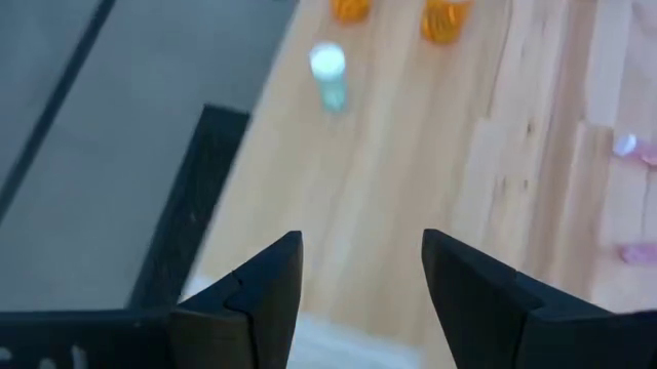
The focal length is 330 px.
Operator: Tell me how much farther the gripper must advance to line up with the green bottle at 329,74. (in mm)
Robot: 182 millimeters
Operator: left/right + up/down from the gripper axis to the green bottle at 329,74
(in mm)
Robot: left by 13 millimeters / up by 50 millimeters
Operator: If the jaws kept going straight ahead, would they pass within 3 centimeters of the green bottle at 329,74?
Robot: no
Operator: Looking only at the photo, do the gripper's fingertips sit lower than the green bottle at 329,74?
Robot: yes
